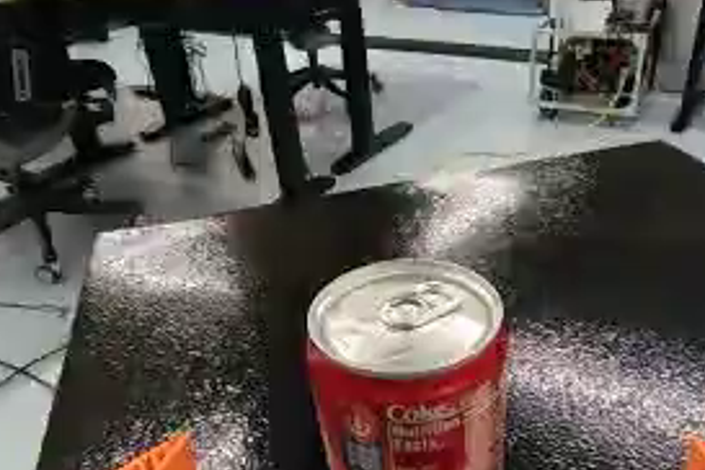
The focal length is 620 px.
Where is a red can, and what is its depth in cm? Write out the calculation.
Pixel: (414, 466)
Edge pixels: (321, 429), (504, 429)
Span in pixels = 504 - 321 = 183 px
Physical span ≈ 5.2 cm
Depth = focal length * physical span / span in pixels = 620 * 5.2 / 183 = 17.6 cm
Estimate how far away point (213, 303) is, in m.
0.36
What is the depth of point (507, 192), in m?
0.47
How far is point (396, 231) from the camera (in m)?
0.42
